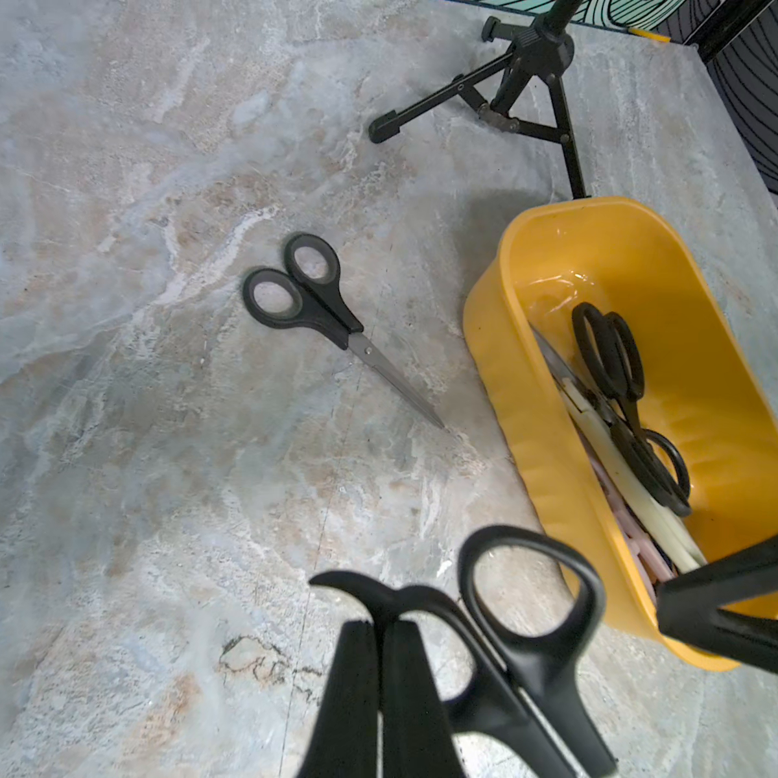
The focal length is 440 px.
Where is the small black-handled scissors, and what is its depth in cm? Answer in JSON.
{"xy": [605, 338], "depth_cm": 30.3}
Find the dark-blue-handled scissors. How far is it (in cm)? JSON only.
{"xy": [523, 679], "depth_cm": 10.9}
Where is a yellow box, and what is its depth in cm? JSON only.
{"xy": [601, 252], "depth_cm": 31.3}
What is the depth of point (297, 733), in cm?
19.7
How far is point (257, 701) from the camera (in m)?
0.196
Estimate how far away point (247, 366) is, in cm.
23.7
